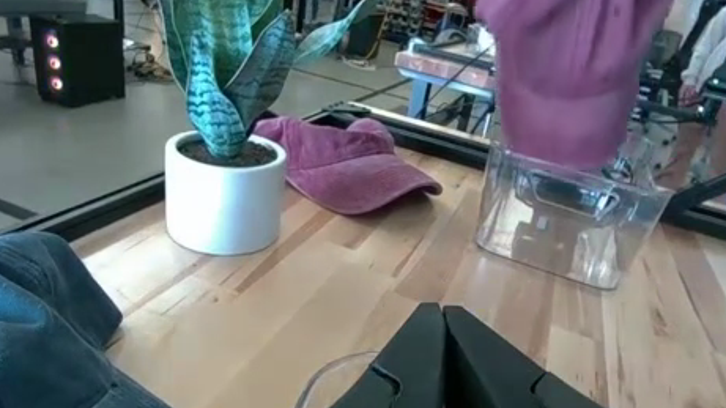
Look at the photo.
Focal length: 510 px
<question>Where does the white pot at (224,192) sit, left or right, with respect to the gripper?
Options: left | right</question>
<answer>left</answer>
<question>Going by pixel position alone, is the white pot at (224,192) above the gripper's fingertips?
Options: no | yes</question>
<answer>yes</answer>
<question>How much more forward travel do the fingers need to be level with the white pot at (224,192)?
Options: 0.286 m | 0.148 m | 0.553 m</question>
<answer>0.286 m</answer>
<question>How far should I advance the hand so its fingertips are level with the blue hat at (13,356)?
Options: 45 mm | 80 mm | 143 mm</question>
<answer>80 mm</answer>
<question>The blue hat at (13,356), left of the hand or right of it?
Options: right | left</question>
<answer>left</answer>
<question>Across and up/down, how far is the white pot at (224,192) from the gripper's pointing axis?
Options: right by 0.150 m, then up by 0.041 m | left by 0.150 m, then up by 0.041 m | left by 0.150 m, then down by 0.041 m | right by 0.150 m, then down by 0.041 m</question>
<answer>left by 0.150 m, then down by 0.041 m</answer>
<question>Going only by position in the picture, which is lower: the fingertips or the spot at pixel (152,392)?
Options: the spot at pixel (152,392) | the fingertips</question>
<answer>the spot at pixel (152,392)</answer>
